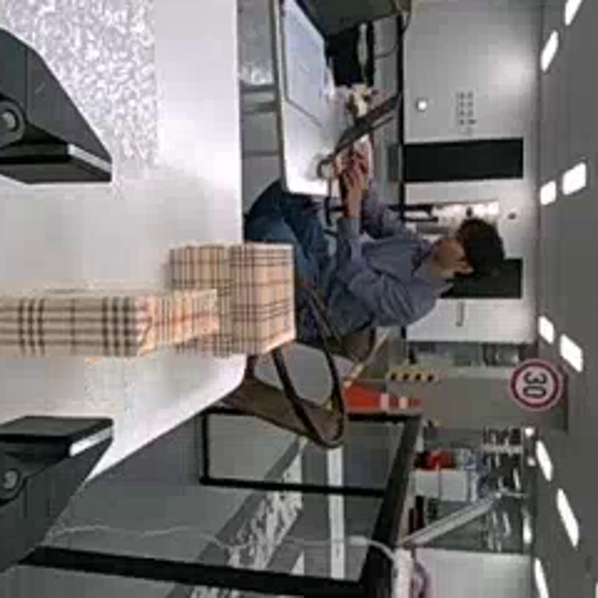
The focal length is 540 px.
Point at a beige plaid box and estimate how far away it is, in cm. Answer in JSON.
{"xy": [83, 322], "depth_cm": 28.4}
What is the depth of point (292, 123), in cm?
126.0
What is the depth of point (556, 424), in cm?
745.4
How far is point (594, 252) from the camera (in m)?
5.931
